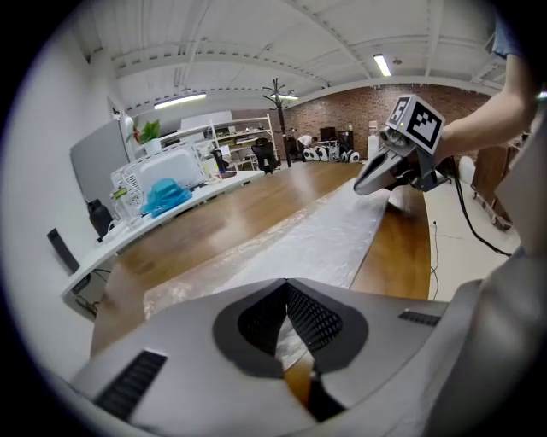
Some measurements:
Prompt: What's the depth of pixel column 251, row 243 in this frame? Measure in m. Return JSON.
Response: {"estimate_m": 0.21}

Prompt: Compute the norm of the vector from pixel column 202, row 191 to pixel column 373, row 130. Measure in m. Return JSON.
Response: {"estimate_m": 4.71}

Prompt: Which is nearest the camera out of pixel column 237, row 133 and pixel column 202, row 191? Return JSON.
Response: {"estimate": "pixel column 202, row 191"}

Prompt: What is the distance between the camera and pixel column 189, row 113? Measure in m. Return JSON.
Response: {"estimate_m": 2.60}

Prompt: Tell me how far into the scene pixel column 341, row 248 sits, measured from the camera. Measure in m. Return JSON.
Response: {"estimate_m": 0.17}

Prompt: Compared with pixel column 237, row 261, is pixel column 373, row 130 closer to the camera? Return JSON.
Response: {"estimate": false}

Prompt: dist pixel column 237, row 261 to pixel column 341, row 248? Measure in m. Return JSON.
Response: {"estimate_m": 0.15}

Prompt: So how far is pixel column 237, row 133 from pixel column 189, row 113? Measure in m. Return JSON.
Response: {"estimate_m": 1.57}

